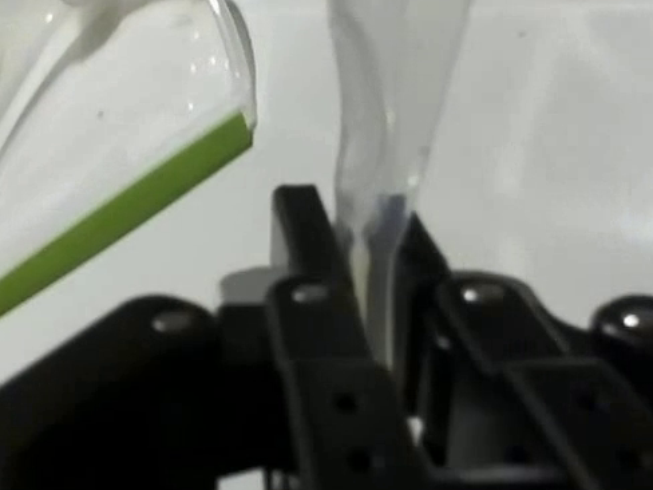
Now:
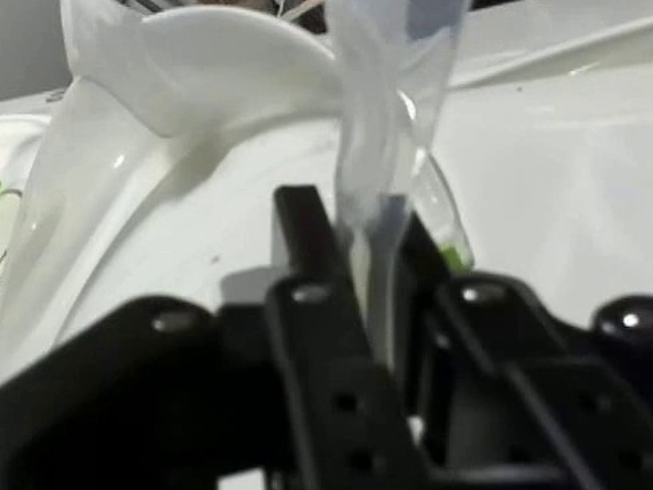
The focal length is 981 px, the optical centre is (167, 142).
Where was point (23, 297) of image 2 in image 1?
out of view
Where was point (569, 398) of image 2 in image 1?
on the gripper
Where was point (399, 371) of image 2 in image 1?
on the gripper
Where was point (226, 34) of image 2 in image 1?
out of view
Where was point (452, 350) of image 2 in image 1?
on the gripper
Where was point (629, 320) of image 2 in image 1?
on the gripper
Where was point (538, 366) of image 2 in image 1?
on the gripper
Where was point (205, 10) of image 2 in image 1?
out of view
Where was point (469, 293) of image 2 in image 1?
on the gripper
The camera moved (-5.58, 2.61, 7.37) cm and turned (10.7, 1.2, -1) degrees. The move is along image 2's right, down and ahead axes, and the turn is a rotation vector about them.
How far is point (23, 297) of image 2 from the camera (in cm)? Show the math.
In image 1: out of view, so can't triangulate
Depth ≈ 44.2 cm
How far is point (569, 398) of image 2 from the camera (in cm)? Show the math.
In image 1: it moves with the camera, so can't triangulate
Depth ≈ 9.9 cm
